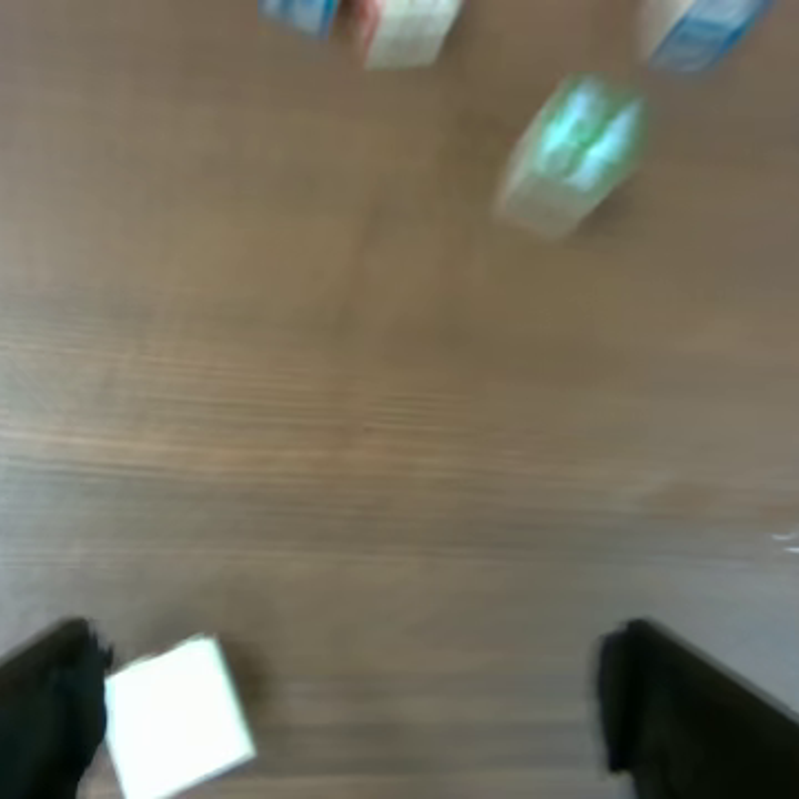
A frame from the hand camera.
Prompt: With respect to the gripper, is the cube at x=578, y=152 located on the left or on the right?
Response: right

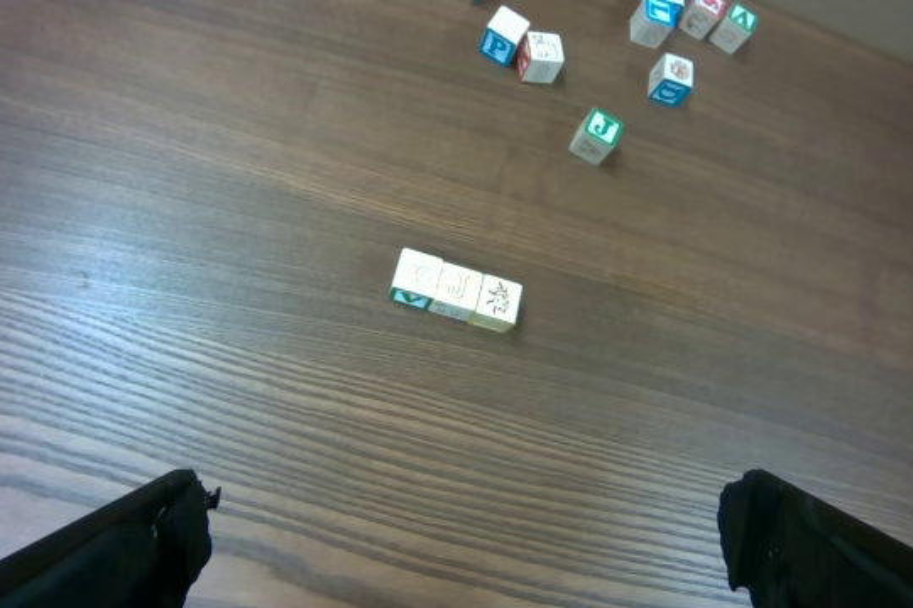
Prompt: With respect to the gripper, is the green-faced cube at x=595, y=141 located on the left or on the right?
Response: right

